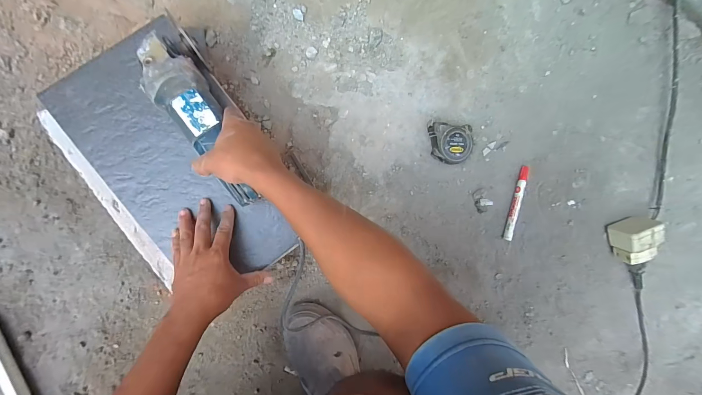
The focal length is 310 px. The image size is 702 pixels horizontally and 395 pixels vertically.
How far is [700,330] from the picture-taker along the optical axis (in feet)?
2.027

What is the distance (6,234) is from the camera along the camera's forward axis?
1.727 feet

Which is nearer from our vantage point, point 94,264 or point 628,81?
point 94,264

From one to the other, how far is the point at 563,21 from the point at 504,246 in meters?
0.454

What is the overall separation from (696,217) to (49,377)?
1.255 m

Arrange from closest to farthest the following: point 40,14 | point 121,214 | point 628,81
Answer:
point 121,214, point 40,14, point 628,81

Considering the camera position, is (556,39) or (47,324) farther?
(556,39)

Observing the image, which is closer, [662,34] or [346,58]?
[346,58]

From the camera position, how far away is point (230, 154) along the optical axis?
37.0 centimetres

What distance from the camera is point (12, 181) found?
531mm

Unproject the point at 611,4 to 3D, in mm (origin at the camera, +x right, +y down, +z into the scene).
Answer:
(518, -385, 609)

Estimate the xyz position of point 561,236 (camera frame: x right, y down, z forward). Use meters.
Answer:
(0.420, 0.077, 0.612)

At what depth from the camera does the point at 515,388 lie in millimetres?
200

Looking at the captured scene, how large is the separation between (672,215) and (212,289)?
2.866 ft

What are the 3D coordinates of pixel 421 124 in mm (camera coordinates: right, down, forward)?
(131, -135, 567)

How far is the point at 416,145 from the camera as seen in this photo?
57.1 centimetres

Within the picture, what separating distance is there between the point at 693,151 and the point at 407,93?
60.2 cm

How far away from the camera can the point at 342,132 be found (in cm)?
55.6

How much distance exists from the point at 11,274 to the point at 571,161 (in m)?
1.051

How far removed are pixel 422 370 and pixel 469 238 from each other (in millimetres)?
419

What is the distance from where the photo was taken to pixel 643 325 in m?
0.617

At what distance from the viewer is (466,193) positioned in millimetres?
596

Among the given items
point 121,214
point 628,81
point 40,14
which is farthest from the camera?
point 628,81
